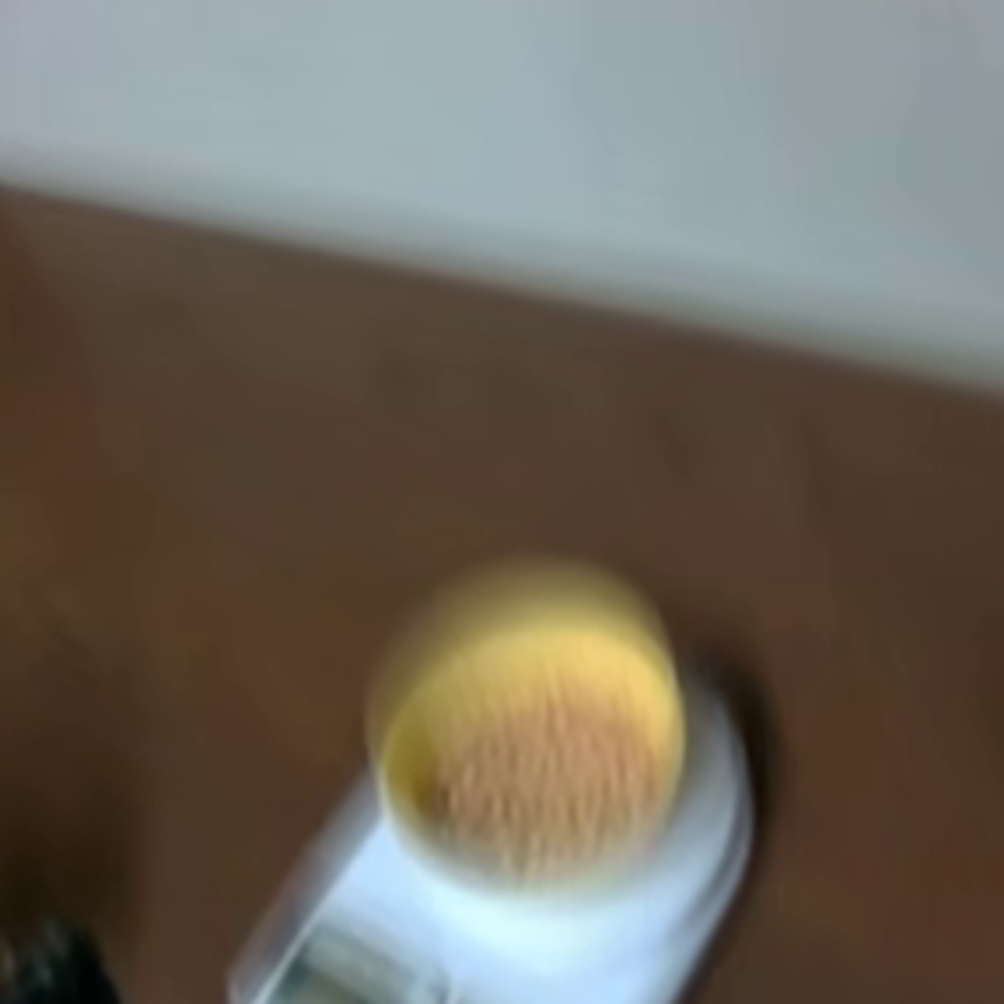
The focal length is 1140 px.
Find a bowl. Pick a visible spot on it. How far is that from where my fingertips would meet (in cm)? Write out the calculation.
Where the fingertips would meet: pixel (644, 1002), depth ≈ 9.5 cm
Bowl: pixel (536, 631), depth ≈ 46.4 cm
Forward = object depth − fingertip depth = 46.4 − 9.5 = 36.9 cm
Right of the fingertips ≈ -4.5 cm
Down from the fingertips ≈ -1.6 cm
Straight-line distance = √(forward² + right² + down²) = √(36.9² + (-4.5)² + (-1.6)²) = 37.2 cm
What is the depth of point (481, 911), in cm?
43.9
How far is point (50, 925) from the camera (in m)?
0.50
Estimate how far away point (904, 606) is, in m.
0.56
